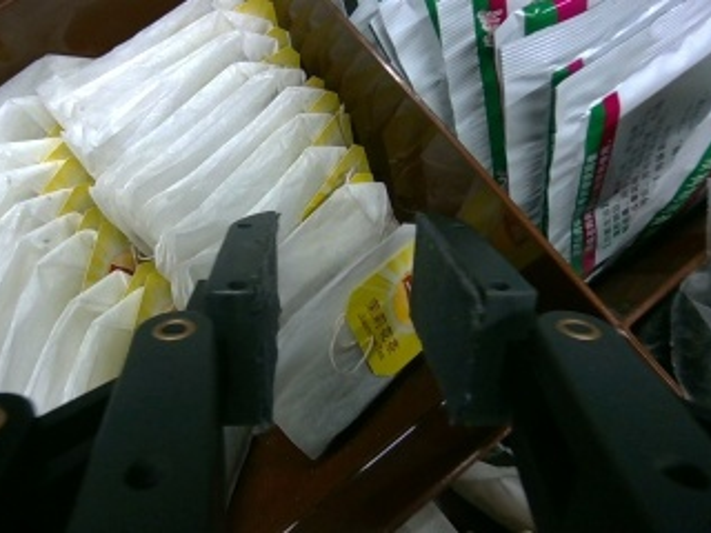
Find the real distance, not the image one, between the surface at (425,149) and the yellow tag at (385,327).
~1.6 inches
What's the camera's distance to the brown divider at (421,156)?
~4.3 inches
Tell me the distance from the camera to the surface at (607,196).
~4.9 inches
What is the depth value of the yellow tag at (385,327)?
~4.6 inches
